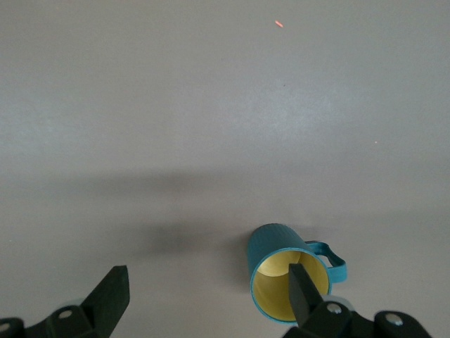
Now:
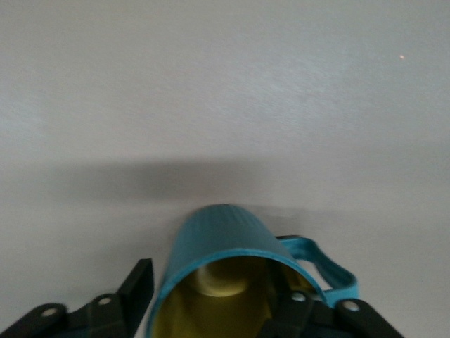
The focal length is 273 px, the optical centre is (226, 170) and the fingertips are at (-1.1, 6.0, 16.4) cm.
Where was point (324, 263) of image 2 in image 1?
[331, 255]
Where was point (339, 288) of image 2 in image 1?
[336, 266]
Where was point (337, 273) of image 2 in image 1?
[336, 260]
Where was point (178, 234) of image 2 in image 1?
[251, 242]
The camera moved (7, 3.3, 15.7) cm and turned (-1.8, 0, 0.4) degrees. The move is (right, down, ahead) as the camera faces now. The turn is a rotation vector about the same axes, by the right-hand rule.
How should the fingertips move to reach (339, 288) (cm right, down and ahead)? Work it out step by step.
Same point in image 1: (336, 266)
Lens distortion: small
Corrected for the turn = (336, 266) rotated by (1.8, 0, -0.4) degrees = (335, 256)
Parallax in y = 256 - 288 = -32 px
Pixels from centre = 256 - 170 = 86 px
Depth = (focal length * move down - pixels from centre * move ahead) / parallax = (273 * 3.3 - 86 * 15.7) / (-32) = (900.9 - 1350.2) / (-32) = -449.3 / (-32) = 14.0 cm
Right of the camera = (x - centre x) * depth / focal length = (339 - 226) * 14.0 / 273 = 5.8 cm
Down from the camera = (y - centre y) * depth / focal length = (288 - 170) * 14.0 / 273 = 6.1 cm
From the fingertips = (right, down, depth) - fingertips = (5.8, 6.1, 14.0) - (-1.1, 6.0, 16.4) = (6.9, 0.1, -2.4) cm
If I closed now, would that point be between the fingertips? no
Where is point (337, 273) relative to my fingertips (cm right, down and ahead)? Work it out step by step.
Same point in image 1: (336, 260)
Lens distortion: small
Corrected for the turn = (336, 260) rotated by (1.8, 0, -0.4) degrees = (336, 250)
Parallax in y = 250 - 273 = -23 px
Pixels from centre = 250 - 170 = 80 px
Depth = (focal length * move down - pixels from centre * move ahead) / parallax = (273 * 3.3 - 80 * 15.7) / (-23) = (900.9 - 1256) / (-23) = -355.1 / (-23) = 15.4 cm
Right of the camera = (x - centre x) * depth / focal length = (337 - 226) * 15.4 / 273 = 6.3 cm
Down from the camera = (y - centre y) * depth / focal length = (273 - 170) * 15.4 / 273 = 5.8 cm
From the fingertips = (right, down, depth) - fingertips = (6.3, 5.8, 15.4) - (-1.1, 6.0, 16.4) = (7.4, -0.2, -1.0) cm
If I closed now, would that point be between the fingertips? no
